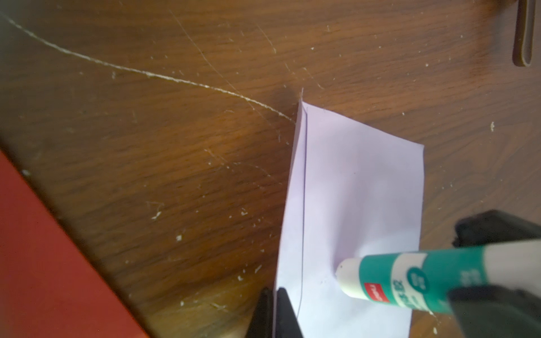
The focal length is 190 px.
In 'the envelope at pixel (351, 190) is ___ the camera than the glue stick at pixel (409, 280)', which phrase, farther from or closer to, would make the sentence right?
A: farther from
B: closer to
A
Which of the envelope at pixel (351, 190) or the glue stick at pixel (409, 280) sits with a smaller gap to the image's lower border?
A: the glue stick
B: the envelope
A
